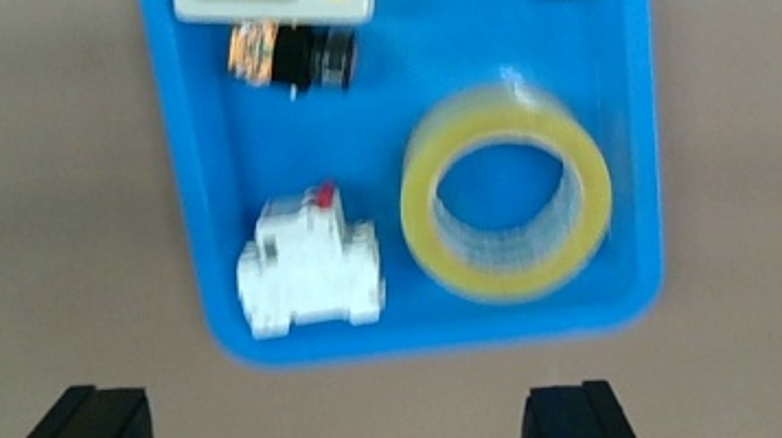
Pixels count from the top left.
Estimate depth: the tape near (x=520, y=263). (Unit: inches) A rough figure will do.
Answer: Around 19 in.
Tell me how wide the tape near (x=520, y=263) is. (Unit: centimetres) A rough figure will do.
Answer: Around 11 cm.
